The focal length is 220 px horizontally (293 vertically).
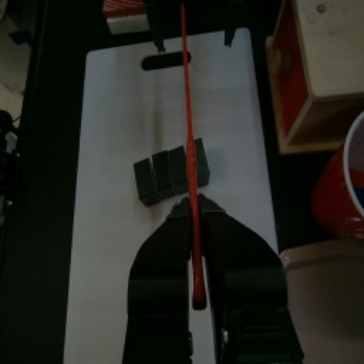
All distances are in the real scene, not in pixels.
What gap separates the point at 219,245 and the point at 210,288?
0.099ft

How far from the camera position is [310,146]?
29.5 cm

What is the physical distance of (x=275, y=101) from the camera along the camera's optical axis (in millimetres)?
320

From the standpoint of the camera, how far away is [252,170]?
0.303m

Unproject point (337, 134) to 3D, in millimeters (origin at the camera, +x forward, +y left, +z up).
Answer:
(274, -192, 45)

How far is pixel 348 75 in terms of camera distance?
0.681 feet

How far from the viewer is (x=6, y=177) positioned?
0.315m

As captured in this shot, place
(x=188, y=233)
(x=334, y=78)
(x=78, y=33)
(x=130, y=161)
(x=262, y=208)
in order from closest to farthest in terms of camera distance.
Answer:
(x=188, y=233) < (x=334, y=78) < (x=262, y=208) < (x=130, y=161) < (x=78, y=33)

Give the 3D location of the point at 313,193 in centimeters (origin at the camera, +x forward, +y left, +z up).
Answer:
(27.7, -16.3, -1.1)

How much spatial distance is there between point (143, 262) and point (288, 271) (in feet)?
0.800

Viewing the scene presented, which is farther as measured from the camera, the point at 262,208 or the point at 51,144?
the point at 51,144

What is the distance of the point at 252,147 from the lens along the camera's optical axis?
311 mm

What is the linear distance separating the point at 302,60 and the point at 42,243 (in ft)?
1.218

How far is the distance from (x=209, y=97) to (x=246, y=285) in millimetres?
292

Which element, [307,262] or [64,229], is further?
[64,229]

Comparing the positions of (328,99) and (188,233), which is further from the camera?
(328,99)

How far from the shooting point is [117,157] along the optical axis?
326mm

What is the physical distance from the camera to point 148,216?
11.82 inches

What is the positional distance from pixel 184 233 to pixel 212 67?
29.9 centimetres

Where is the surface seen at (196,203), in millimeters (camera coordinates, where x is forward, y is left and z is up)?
(122, -7, -9)

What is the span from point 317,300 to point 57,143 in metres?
0.393

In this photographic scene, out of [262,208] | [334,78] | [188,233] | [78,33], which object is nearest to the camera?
[188,233]

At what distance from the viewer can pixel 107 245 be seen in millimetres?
296
